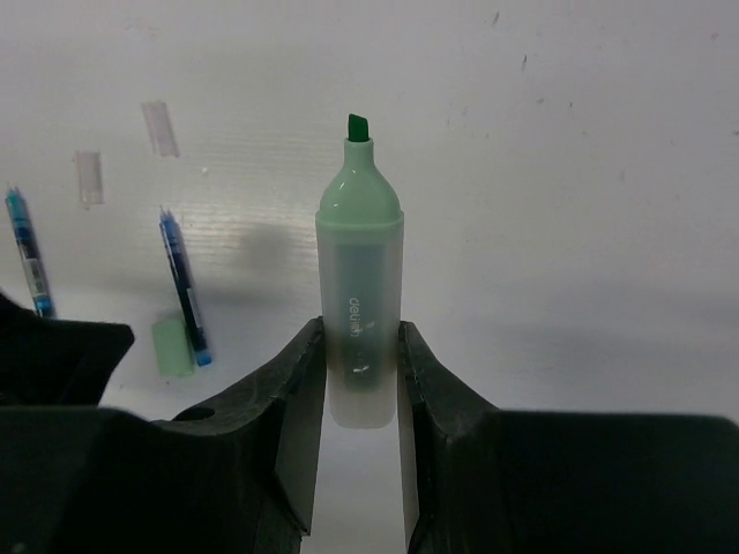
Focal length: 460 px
What would you say the width of the green marker is (m)? No need to be exact. Leave out the unit.
0.02
Give me the range from the camera to the blue pen at (168, 225). I need it in m. No need to be exact. Leave out the unit.
0.34
